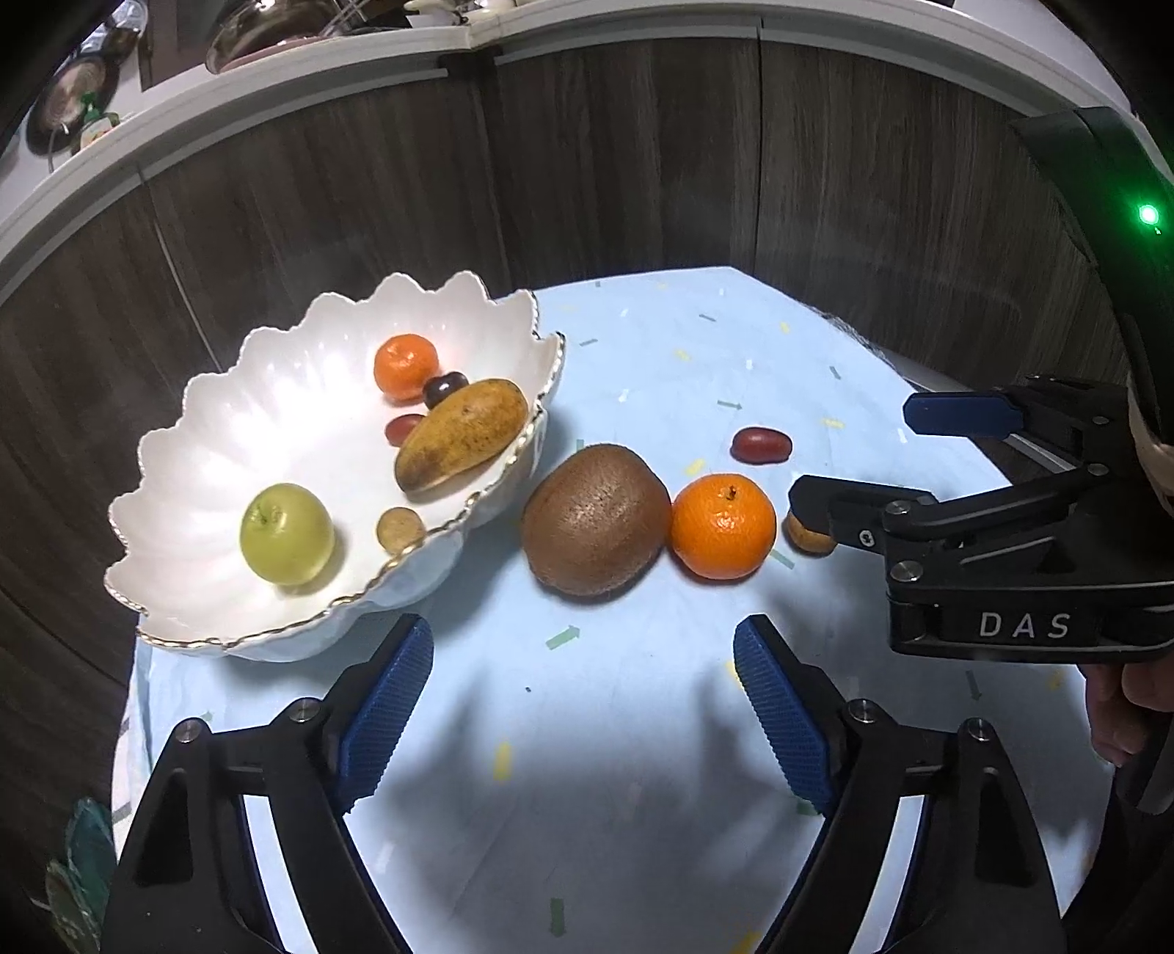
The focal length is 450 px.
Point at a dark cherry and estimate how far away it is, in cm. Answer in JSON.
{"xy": [434, 389], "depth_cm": 25.4}
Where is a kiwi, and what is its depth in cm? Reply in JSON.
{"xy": [596, 521], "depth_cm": 16.5}
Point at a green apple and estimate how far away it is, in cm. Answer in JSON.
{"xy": [287, 531], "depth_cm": 16.9}
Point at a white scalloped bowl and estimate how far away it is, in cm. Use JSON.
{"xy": [299, 409], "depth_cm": 28.4}
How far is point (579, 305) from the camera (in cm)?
36.8
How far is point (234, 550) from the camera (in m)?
0.210
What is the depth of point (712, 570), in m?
0.177
